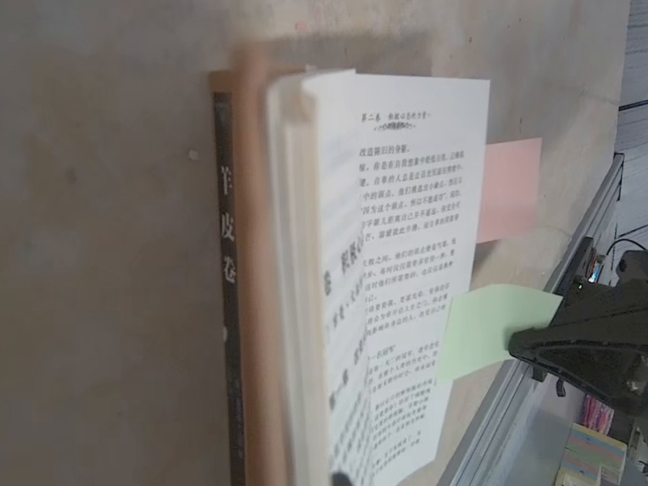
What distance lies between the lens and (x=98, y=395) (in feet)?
0.42

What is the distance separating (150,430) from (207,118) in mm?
92

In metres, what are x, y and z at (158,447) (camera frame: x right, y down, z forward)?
(-0.053, 0.061, 0.150)

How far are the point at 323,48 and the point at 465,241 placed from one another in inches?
4.96

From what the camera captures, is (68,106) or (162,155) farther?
(162,155)

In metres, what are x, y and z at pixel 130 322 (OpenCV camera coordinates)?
(-0.055, 0.021, 0.131)

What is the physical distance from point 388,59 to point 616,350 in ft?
0.61

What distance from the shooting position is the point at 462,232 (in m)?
0.24

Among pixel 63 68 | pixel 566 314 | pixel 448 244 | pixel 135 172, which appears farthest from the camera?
pixel 566 314

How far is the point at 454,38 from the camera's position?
248 millimetres

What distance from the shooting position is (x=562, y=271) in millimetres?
554

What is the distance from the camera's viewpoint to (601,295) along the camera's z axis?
0.927 ft

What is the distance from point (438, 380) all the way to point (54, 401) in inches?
8.34

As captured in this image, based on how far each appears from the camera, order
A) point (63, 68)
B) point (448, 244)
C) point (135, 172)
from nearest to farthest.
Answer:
point (63, 68) < point (135, 172) < point (448, 244)

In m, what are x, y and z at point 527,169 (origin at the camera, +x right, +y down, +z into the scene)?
(0.106, -0.037, 0.256)

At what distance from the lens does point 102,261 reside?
0.394 ft

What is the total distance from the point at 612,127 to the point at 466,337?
0.54 meters

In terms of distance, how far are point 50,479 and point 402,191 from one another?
0.15 m

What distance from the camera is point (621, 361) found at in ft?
0.91

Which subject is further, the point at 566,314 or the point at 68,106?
the point at 566,314

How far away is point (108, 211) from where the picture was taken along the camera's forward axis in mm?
118

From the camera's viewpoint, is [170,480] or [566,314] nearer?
[170,480]

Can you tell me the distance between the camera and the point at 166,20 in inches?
4.65
